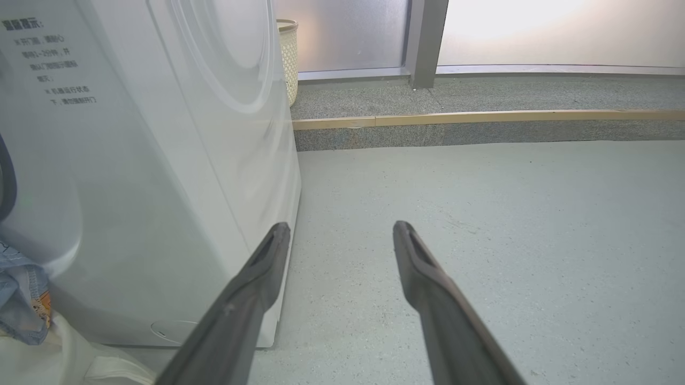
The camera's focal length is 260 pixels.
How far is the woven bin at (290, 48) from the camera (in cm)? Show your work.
Real size ≈ 20.9 cm
Edges: (286, 19), (297, 90)
Size in the image = √((297 − 286)² + (90 − 19)²) = 72 px
Distance = focal length × real size / size in the image = 260 × 20.9 / 72 = 75.5 cm
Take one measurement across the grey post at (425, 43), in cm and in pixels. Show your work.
Real size ≈ 12.3 cm
Edges: (407, 41), (440, 45)
Size in the image = √((440 − 407)² + (45 − 41)²) = 33 px
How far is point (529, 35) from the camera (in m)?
0.988
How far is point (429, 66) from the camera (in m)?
0.966
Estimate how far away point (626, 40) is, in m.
0.990
